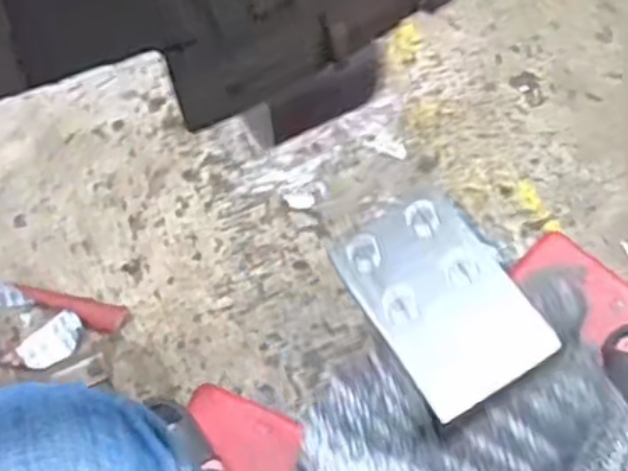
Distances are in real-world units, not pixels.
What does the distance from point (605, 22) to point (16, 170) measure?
97.7 cm

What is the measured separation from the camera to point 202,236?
4.225ft

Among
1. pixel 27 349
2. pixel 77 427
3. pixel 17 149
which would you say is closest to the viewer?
pixel 77 427

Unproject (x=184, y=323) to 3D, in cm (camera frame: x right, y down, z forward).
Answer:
(-18.7, 12.8, 123.2)

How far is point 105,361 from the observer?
3.952ft

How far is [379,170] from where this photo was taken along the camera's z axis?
1294mm

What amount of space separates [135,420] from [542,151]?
98.9cm

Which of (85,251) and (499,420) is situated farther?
(85,251)

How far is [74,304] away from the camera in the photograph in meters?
1.219

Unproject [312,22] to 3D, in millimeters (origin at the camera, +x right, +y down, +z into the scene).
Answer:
(0, -72, 287)

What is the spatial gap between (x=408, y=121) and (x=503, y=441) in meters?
1.062

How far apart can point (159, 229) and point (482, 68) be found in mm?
571

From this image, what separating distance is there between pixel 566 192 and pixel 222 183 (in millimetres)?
527

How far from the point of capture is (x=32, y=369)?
1213mm

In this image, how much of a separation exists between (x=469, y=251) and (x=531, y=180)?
1027 mm

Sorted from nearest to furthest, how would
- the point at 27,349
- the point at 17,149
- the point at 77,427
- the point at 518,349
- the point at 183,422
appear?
1. the point at 518,349
2. the point at 77,427
3. the point at 183,422
4. the point at 27,349
5. the point at 17,149

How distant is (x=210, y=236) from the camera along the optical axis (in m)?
1.288

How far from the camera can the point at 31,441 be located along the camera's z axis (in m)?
0.405

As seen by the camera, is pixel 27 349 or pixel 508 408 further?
pixel 27 349

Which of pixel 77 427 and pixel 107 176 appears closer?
pixel 77 427

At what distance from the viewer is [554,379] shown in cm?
30.1

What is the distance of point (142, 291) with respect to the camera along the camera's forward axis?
124.4 cm

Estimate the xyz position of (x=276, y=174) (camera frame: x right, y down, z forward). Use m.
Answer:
(-0.058, -0.093, 1.308)
